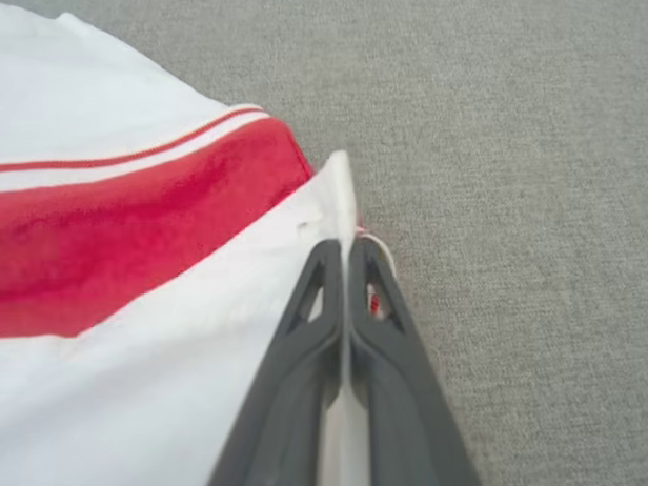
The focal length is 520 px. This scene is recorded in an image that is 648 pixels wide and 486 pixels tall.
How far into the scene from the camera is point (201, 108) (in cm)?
19.8

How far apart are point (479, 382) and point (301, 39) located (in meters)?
0.170

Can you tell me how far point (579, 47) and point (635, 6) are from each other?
5.6 centimetres

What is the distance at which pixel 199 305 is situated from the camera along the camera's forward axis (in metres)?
0.147

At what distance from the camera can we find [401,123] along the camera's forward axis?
201 millimetres

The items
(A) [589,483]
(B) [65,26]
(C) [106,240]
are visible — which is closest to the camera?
(A) [589,483]

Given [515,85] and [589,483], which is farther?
[515,85]

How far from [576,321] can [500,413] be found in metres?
0.039

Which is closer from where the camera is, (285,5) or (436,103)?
(436,103)

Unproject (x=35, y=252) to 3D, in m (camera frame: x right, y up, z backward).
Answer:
(-0.086, -0.003, -0.160)

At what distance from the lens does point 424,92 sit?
211mm

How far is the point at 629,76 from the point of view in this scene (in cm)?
21.4

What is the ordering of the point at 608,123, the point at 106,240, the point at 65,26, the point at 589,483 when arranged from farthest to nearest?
the point at 65,26
the point at 608,123
the point at 106,240
the point at 589,483

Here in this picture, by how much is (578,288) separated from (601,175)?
5.1 cm

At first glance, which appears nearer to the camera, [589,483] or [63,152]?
[589,483]

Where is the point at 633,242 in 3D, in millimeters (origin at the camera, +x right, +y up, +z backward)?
(106, 0, -167)

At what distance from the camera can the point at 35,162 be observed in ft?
0.567

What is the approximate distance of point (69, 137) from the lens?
184mm

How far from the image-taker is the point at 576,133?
0.195 m

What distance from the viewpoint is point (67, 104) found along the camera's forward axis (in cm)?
19.5

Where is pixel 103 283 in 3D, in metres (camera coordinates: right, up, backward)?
(-0.068, -0.012, -0.165)

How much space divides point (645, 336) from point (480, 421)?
60mm

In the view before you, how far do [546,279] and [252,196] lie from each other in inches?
3.88
